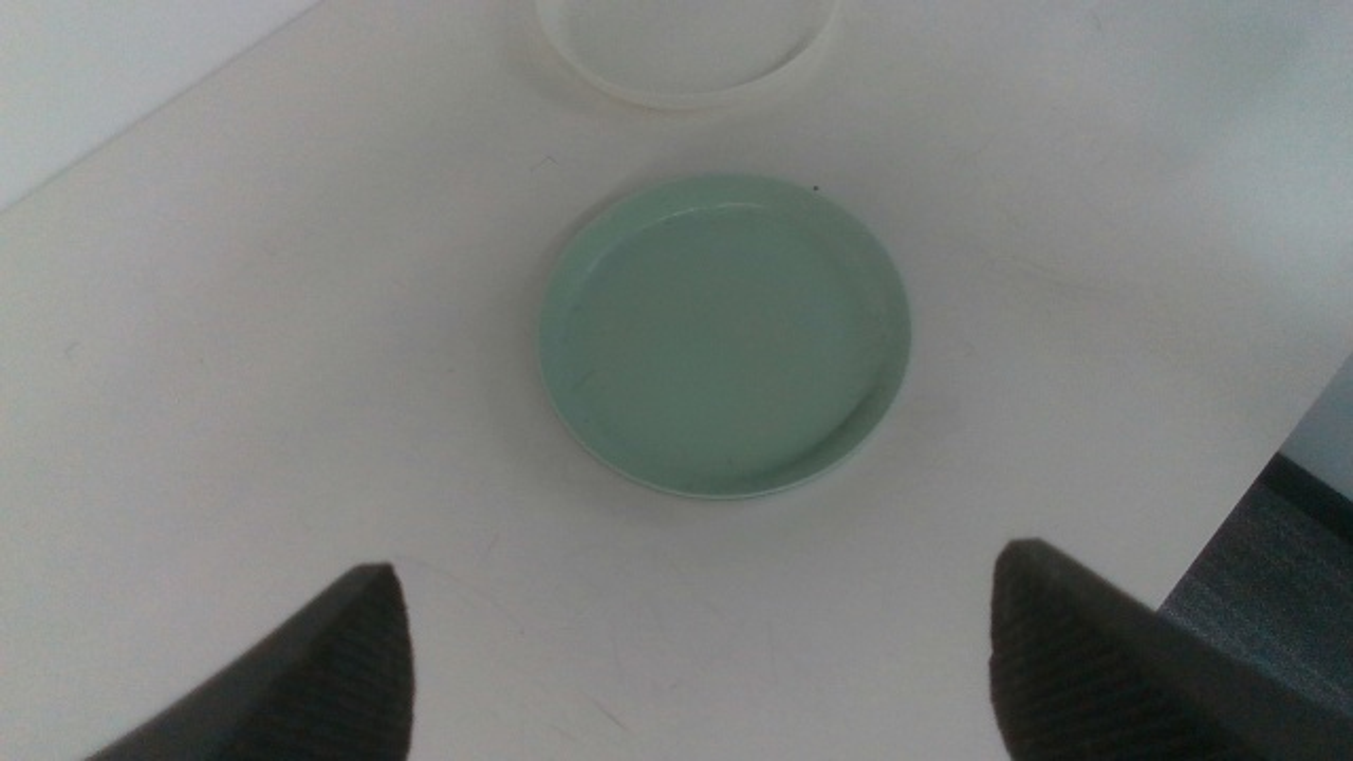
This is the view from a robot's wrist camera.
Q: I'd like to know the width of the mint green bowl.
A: 0.190 m
